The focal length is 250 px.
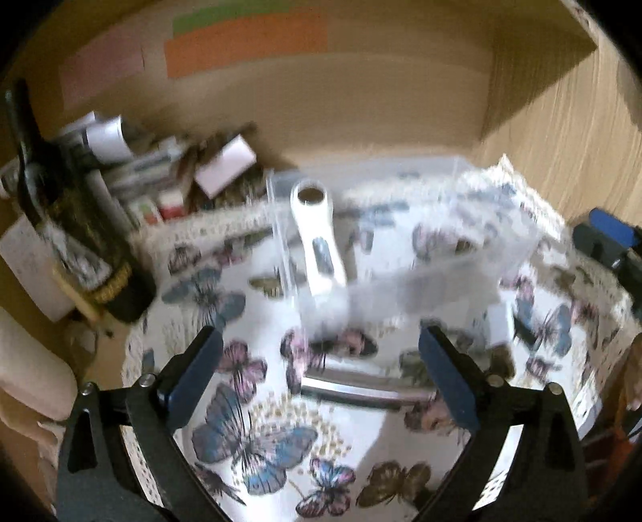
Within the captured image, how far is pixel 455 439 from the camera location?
131 millimetres

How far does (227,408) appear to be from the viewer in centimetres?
15.7

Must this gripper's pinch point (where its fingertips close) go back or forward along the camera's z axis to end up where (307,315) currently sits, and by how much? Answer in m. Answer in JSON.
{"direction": "forward", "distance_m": 0.033}

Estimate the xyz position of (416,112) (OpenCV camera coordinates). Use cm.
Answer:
(15.5, -23.8, 32.8)

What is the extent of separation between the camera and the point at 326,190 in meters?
0.241

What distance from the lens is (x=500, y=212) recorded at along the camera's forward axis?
0.230m

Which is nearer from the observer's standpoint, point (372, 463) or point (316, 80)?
point (372, 463)

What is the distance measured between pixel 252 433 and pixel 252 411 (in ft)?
0.060

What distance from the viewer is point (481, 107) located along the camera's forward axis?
328 mm

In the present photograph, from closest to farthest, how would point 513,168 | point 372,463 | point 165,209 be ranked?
1. point 372,463
2. point 165,209
3. point 513,168

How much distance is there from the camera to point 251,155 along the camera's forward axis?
0.833ft

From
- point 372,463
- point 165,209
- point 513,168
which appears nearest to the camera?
point 372,463

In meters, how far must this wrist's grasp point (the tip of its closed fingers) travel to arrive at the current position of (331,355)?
0.074

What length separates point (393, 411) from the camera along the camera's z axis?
0.155 metres

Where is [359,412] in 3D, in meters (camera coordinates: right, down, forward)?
(0.029, 0.115, 0.157)

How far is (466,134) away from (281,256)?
0.439 m

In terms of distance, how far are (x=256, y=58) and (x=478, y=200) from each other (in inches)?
13.24

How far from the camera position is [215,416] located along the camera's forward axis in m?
0.152

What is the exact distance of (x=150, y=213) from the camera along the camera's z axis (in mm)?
216

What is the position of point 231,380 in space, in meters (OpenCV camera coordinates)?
(-0.072, 0.098, 0.173)

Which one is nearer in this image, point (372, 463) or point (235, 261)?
point (372, 463)

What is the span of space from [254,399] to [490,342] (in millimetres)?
200

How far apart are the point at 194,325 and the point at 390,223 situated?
251mm

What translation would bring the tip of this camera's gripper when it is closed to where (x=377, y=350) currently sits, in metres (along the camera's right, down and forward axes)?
(0.047, 0.041, 0.061)

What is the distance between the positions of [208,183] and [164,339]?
6.92 inches

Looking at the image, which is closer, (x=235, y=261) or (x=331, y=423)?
(x=331, y=423)

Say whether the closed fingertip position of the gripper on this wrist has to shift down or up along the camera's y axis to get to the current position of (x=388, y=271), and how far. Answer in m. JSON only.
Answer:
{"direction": "up", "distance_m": 0.022}
